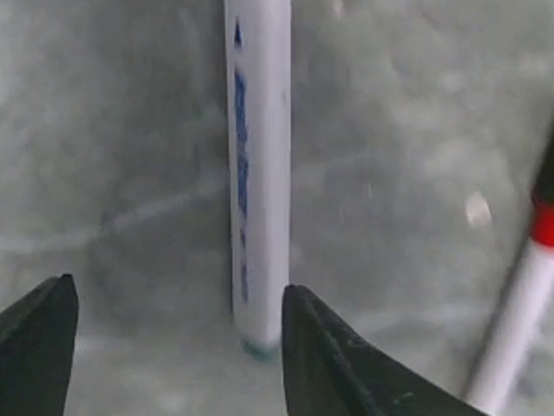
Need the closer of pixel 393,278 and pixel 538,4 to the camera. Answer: pixel 538,4
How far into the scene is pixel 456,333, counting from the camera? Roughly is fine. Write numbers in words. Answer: twenty centimetres
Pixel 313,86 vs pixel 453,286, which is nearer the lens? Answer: pixel 313,86
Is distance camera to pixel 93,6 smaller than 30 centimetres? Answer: yes
